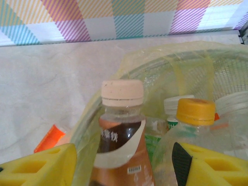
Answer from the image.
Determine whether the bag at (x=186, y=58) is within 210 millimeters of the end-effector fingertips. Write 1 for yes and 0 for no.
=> 1
